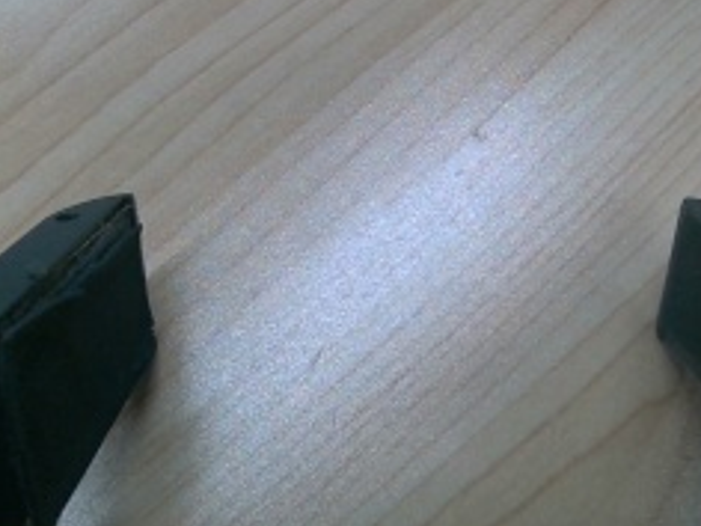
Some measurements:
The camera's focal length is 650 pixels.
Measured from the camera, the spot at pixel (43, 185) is 113 millimetres away.
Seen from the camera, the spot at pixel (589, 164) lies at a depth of 114 millimetres.
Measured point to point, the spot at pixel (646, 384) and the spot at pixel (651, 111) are 53 millimetres apart.
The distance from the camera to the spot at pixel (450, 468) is 94 millimetres.
